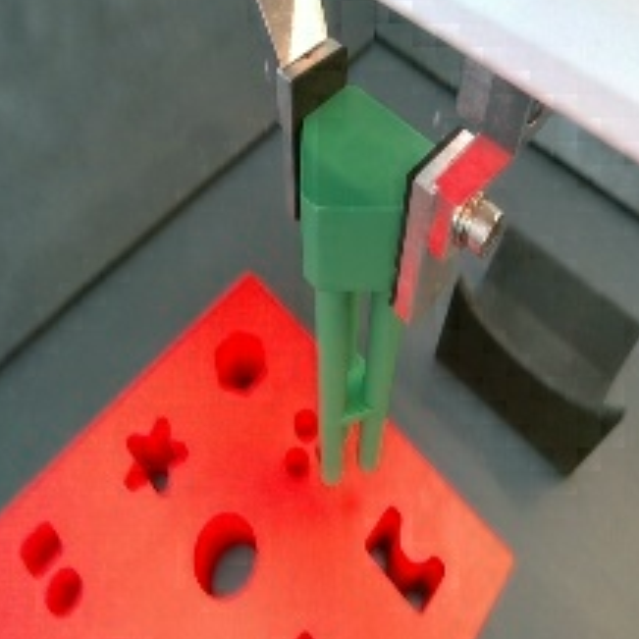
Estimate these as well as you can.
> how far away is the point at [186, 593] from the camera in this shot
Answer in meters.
0.25 m
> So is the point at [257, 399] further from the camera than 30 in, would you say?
no
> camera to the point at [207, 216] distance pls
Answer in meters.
0.44 m
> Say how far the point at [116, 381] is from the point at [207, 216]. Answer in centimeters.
14 cm
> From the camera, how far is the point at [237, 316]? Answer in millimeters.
329 mm
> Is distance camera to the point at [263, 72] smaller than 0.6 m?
yes
